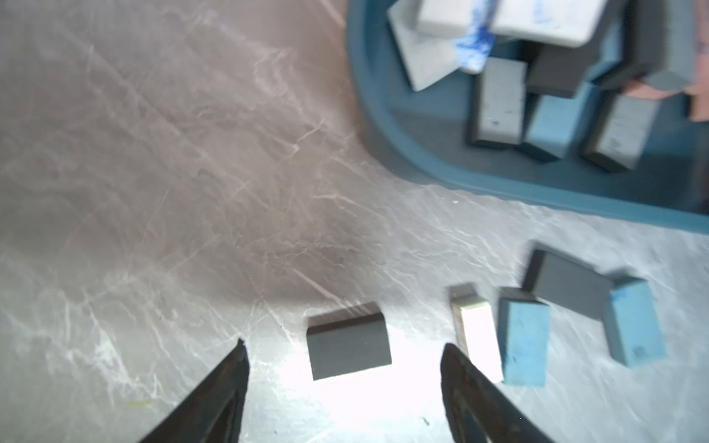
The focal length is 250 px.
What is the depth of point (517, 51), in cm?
14.9
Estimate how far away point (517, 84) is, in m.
0.139
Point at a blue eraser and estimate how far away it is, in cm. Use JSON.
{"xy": [633, 336], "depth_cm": 14.4}
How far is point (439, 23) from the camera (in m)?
0.119
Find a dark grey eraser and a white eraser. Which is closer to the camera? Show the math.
Dark grey eraser: at (348, 345), depth: about 14.0 cm
White eraser: at (557, 22), depth: about 11.8 cm
Depths: 11.8 < 14.0
Closer to the camera: white eraser
